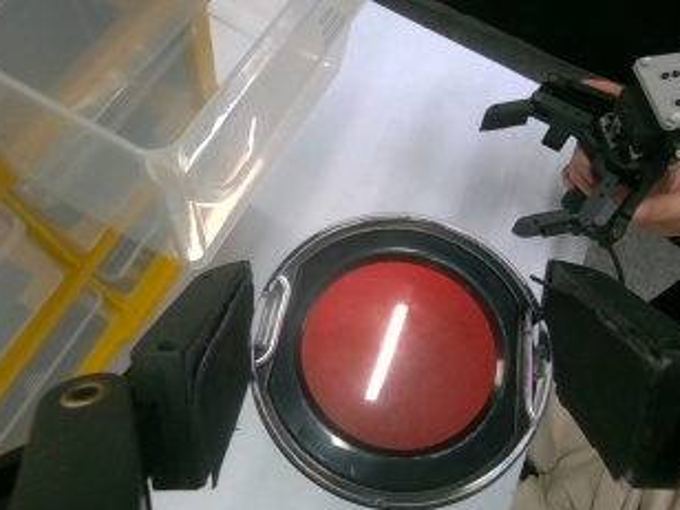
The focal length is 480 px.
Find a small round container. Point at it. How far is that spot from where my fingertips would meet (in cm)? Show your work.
Where the fingertips would meet: pixel (392, 296), depth ≈ 11.4 cm
Small round container: pixel (400, 341), depth ≈ 8.4 cm
Forward = object depth − fingertip depth = 8.4 − 11.4 = -3.0 cm
Right of the fingertips ≈ -0.1 cm
Down from the fingertips ≈ 0.6 cm
Total distance = √(forward² + right² + down²) = √((-3.0)² + (-0.1)² + 0.6²) = 3.1 cm
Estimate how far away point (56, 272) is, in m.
0.247
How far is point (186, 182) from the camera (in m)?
0.130
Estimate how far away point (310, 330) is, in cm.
8.4
